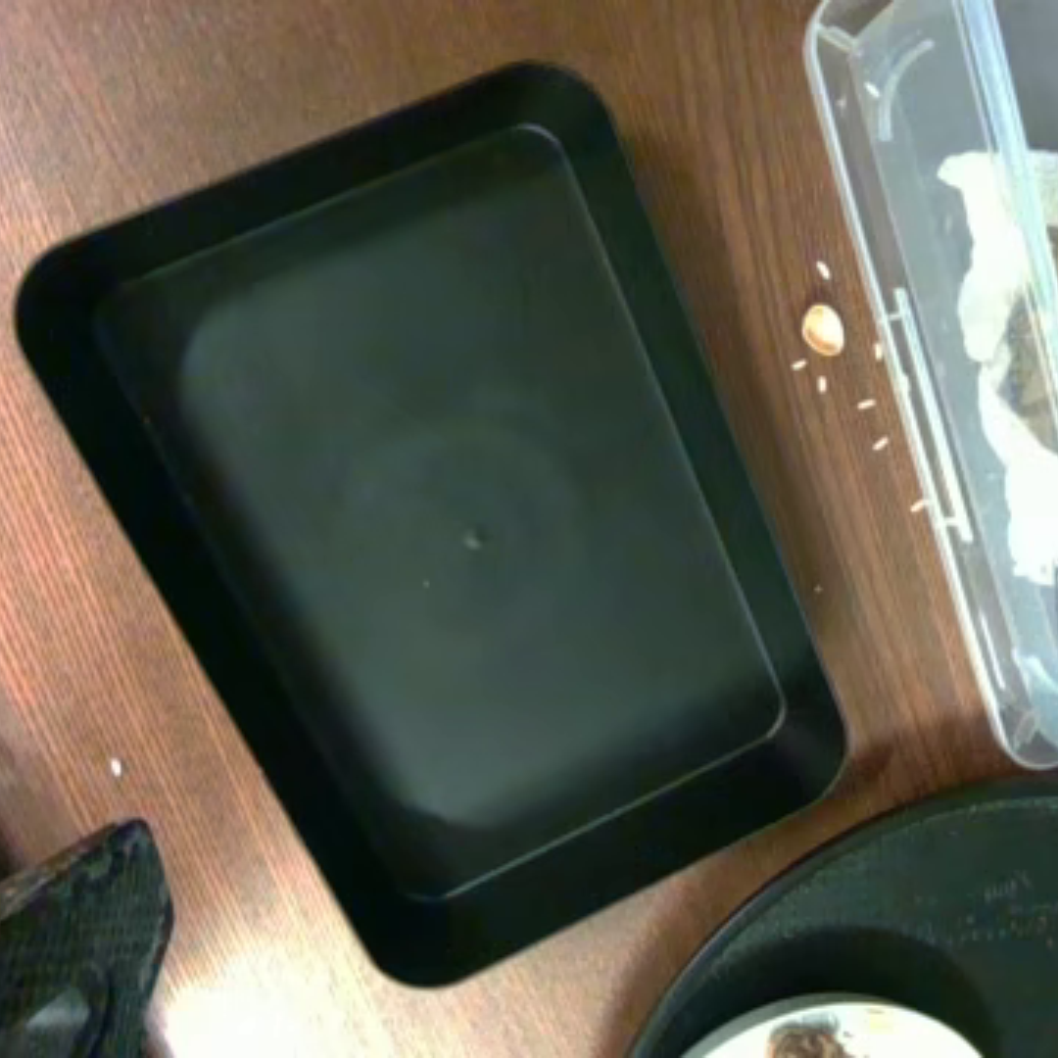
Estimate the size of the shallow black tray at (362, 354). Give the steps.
Actual size ≈ 28.3 cm
Edges: (286, 156), (587, 913)
Size in pixels = √((587 - 286)² + (913 - 156)²) = 815 px
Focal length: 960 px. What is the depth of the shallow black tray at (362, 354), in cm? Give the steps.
Depth = focal length · actual size / size in pixels = 960 · 28.3 / 815 = 33.3 cm
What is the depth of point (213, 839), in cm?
34.9
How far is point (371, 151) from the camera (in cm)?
30.6
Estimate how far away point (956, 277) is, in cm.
33.7
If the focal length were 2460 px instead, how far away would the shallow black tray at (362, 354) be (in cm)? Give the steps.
Depth = focal length · actual size / size in pixels = 2460 · 28.3 / 815 = 85.4 cm
